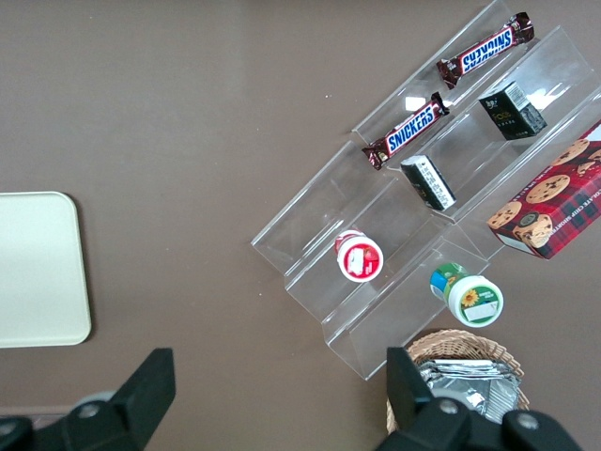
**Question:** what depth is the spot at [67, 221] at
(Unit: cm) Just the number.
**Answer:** 58.2

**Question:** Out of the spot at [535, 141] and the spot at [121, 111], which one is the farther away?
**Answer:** spot at [121, 111]

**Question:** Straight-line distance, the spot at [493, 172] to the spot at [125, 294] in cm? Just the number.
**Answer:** 61.0

